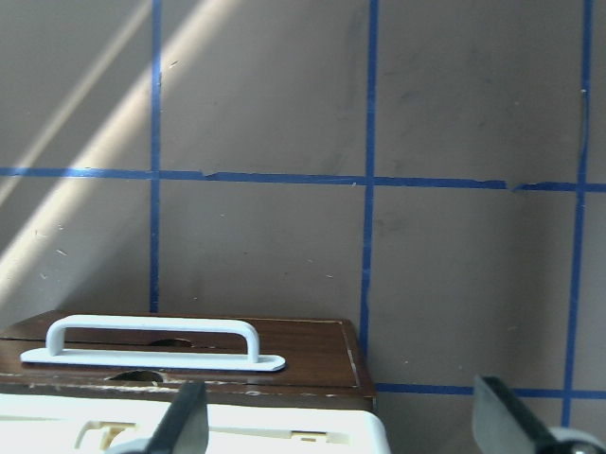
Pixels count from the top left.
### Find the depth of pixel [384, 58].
about 48 cm

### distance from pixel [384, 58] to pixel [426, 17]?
about 6 cm

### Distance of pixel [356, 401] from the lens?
about 29 cm

